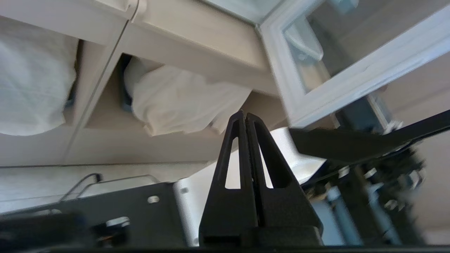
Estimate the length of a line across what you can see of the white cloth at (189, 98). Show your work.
Actual size: about 47.0 cm
Opposite edges: (132, 101), (247, 96)
Size in the image = sqrt((247 - 132)^2 + (101 - 96)^2) = 115 px
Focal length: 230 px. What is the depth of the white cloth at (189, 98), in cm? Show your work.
Distance = focal length * actual size / size in the image = 230 * 47.0 / 115 = 94.0 cm
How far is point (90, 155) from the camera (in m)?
0.97
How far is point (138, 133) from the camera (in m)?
0.89
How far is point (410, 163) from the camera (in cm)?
52.1
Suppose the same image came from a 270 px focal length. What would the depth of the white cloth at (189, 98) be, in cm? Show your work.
Distance = focal length * actual size / size in the image = 270 * 47.0 / 115 = 110.3 cm
